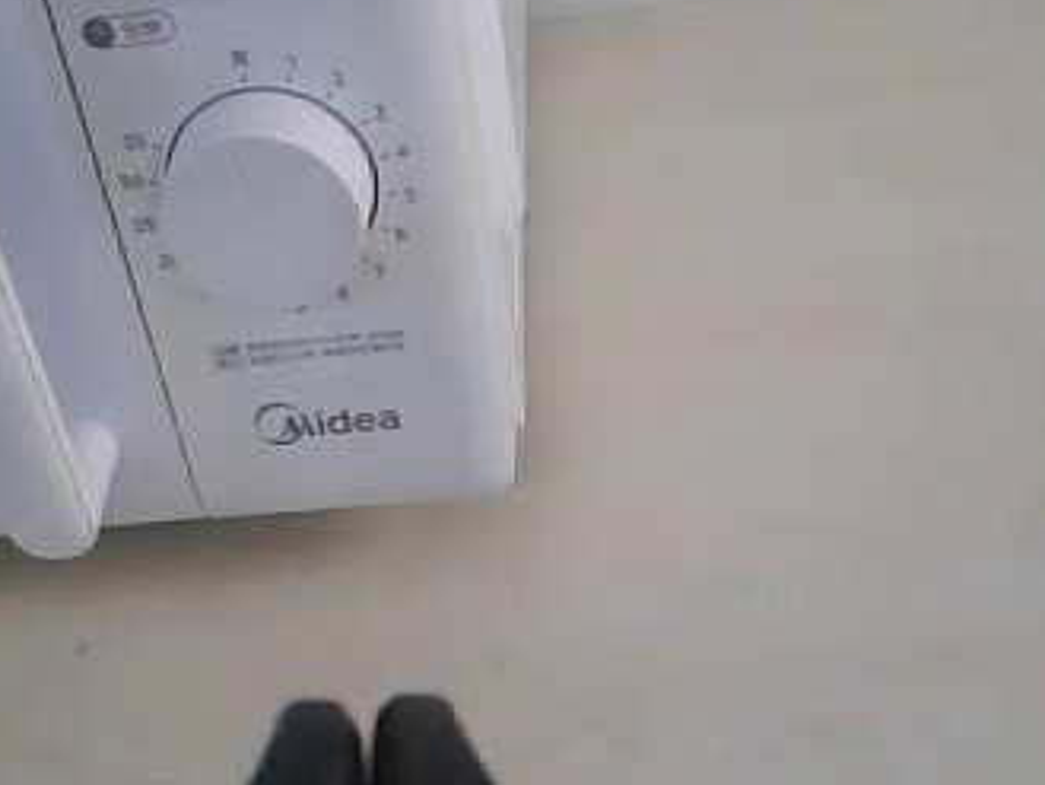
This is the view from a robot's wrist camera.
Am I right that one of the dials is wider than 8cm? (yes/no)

No.

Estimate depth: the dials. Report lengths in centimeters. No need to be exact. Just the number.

33

